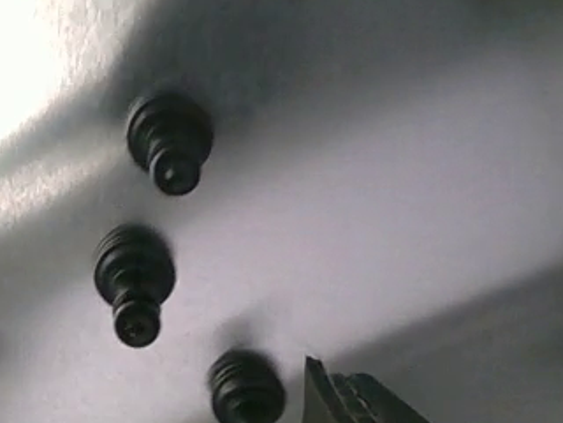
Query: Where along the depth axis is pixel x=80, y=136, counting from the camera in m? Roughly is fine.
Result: 0.14 metres.
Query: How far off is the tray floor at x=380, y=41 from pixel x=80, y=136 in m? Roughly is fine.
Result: 0.06 metres.
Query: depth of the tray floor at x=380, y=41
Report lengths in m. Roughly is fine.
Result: 0.14 metres.
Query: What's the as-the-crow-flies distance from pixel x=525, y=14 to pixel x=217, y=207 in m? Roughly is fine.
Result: 0.07 metres.
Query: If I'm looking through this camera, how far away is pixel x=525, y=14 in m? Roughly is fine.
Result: 0.15 metres.
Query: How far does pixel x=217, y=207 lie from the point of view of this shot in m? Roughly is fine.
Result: 0.15 metres.
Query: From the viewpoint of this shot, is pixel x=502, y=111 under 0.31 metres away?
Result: Yes.
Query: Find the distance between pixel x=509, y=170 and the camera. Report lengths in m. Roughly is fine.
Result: 0.16 metres.
